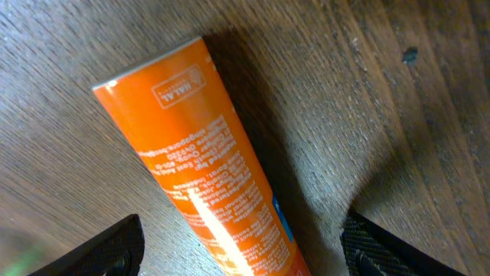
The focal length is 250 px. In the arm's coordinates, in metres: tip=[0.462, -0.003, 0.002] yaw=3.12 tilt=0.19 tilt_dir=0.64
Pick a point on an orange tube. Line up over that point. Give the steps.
Orange tube: at (165, 102)
Going straight down, the gripper lands at: (247, 205)
Gap right in the image ≈ -0.013 m
Gap up in the image ≈ 0.059 m
Image right, in the arm's axes = (cos(yaw), sin(yaw)) = (cos(3.12), sin(3.12)) = (-1.000, 0.022)
Image up, in the arm's axes = (-sin(yaw), cos(yaw)) = (-0.022, -1.000)
Move = gap right × image right + gap up × image up = -0.013 × (-1.000, 0.022) + 0.059 × (-0.022, -1.000) = (0.012, -0.059) m
Target = tip + move = (0.462, -0.003) + (0.012, -0.059) = (0.474, -0.062) m
Distance to move = √(0.012² + (-0.059)²) = 0.060 m
Lined up already (within 0.02 m)? 0.060 ≥ 0.02, so no
